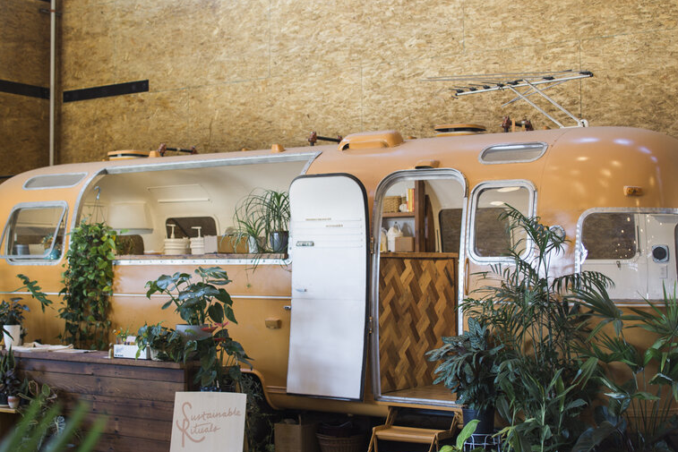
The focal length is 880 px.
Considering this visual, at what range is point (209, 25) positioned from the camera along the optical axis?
1153cm

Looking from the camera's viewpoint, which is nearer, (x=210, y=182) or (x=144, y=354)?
(x=144, y=354)

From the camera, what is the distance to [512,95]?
9468 mm

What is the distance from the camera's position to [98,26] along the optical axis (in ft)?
40.7

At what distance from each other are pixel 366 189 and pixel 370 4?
387 cm

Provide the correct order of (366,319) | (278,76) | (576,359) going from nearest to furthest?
(576,359) → (366,319) → (278,76)

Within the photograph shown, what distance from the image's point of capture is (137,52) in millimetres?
12074

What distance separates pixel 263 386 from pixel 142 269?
1.74m

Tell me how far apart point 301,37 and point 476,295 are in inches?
208

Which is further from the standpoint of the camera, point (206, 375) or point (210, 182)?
point (210, 182)

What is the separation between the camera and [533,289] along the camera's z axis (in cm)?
610

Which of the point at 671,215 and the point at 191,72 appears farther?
the point at 191,72

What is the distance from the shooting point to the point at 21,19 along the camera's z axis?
1237 cm

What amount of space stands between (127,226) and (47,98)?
3.88 m

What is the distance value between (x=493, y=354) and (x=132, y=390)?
2.79m

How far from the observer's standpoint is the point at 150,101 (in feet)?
39.1

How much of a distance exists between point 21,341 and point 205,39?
482cm

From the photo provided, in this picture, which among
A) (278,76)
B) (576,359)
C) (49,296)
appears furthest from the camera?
(278,76)

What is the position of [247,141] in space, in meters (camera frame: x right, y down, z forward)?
(-1.16, -1.07, 11.16)

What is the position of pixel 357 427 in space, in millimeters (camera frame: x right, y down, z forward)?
(167, 1794, 7802)

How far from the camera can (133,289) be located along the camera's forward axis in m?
8.41

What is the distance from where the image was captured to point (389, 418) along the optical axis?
7100mm

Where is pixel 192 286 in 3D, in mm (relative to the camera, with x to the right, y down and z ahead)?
(-1148, 476, 6836)
